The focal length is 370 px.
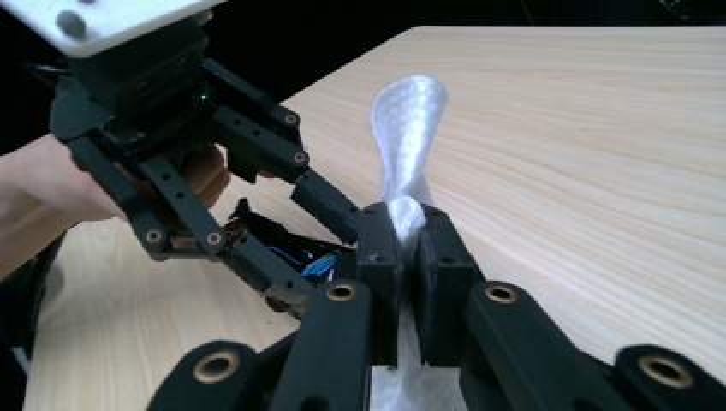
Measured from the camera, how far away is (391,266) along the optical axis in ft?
0.24

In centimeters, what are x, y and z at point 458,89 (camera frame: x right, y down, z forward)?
(10.1, -12.3, 39.5)

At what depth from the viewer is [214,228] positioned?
0.508ft

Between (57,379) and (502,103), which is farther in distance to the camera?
(502,103)

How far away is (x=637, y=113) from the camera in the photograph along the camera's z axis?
27.1cm

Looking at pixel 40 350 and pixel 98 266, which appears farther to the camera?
pixel 98 266

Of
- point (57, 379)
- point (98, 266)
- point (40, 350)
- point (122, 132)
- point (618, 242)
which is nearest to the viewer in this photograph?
point (122, 132)

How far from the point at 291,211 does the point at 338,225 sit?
0.479 ft

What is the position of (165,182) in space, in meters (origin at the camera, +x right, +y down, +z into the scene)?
(-0.083, -0.010, 0.156)

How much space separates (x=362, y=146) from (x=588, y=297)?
9.57 inches

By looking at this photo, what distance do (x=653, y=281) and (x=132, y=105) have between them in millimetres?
248

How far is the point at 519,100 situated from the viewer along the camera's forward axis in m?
0.34

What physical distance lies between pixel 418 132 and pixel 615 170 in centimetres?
18.4

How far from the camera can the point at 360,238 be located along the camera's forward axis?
85 mm

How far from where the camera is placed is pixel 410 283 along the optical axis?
9.1 centimetres

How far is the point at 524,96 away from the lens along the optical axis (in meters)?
0.34

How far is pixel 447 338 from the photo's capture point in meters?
0.08

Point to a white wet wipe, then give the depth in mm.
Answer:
(410, 129), 124 mm
